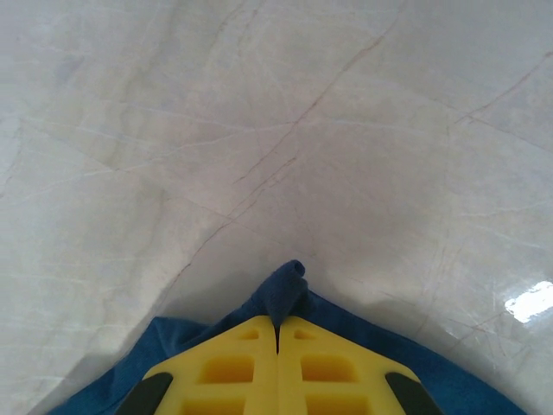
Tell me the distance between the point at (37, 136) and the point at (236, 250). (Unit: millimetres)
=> around 82 mm
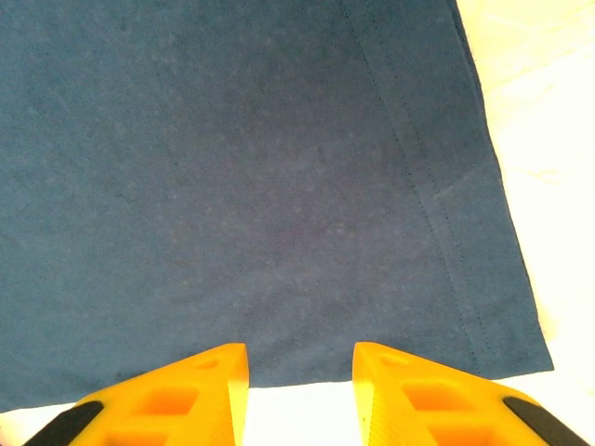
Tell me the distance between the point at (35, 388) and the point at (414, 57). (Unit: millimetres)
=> around 286 mm
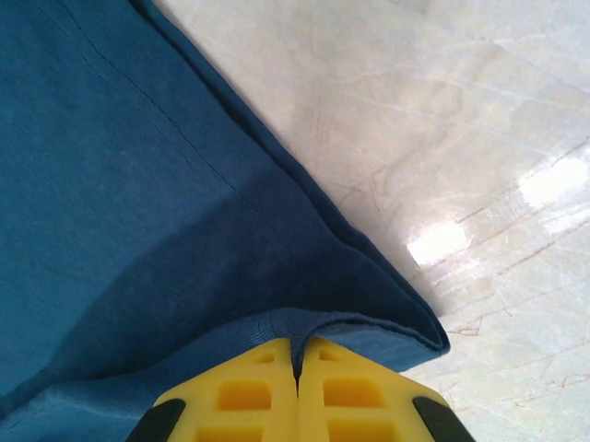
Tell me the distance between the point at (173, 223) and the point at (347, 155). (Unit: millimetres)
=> around 69 mm
